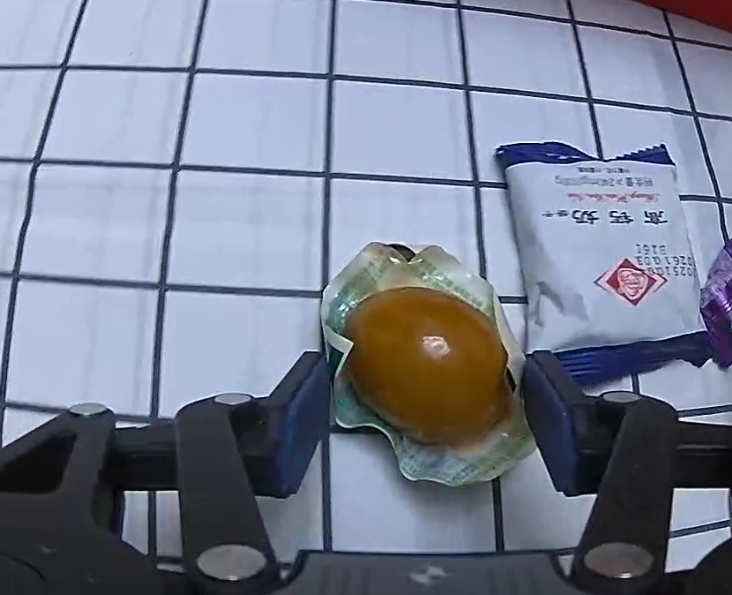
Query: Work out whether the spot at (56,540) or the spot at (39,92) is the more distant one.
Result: spot at (39,92)
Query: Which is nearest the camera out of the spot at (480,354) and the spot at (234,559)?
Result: spot at (234,559)
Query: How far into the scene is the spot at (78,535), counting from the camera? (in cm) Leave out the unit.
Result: 6.6
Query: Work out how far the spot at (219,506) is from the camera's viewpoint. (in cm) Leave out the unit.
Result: 7.6
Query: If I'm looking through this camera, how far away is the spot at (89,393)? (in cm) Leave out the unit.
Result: 17.6
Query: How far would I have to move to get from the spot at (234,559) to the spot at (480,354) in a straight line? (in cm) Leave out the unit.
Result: 9.7
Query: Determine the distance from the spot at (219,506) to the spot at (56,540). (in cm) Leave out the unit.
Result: 2.1
